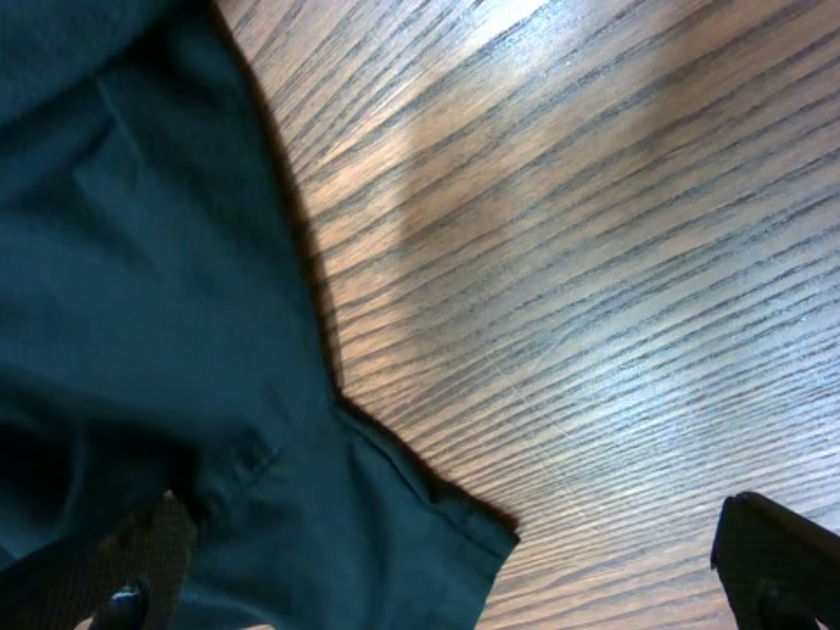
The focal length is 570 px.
Along the tool axis, the fabric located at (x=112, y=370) sits beyond the tool tip by 0.097 m.
In the photo, the fabric is found to the left of the gripper.
